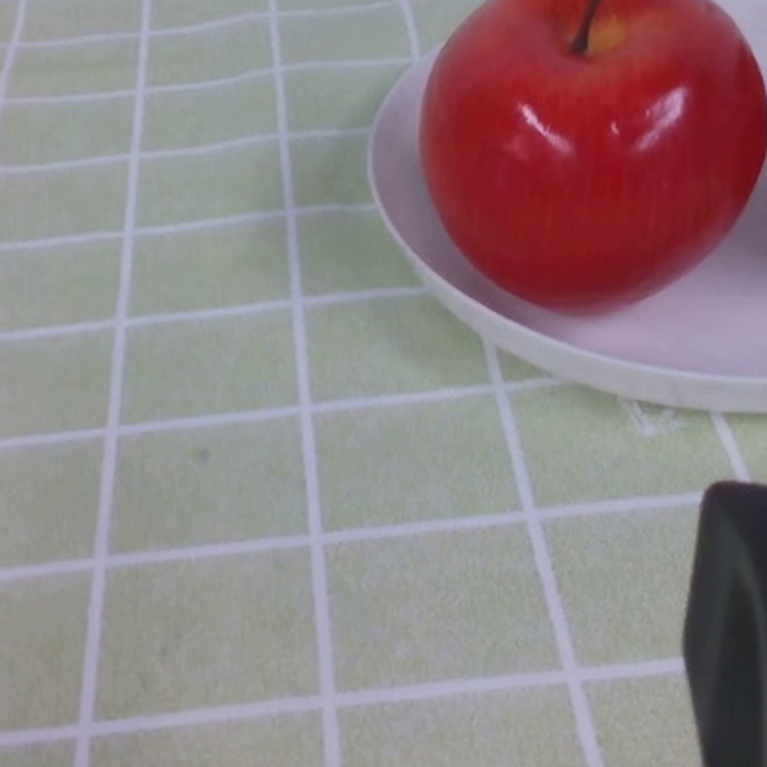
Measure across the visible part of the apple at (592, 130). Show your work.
Real size ≈ 8.1 cm
Endpoints: (446, 228), (741, 32)
Size in the image = √((741 − 446)² + (228 − 32)²) = 354 px
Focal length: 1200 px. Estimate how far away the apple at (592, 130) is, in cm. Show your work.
Depth = focal length × real size / size in the image = 1200 × 8.1 / 354 = 27.5 cm
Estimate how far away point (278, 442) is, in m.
0.291
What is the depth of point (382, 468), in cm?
28.2
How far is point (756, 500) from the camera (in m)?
0.106
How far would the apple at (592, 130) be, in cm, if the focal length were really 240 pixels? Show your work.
Depth = focal length × real size / size in the image = 240 × 8.1 / 354 = 5.5 cm
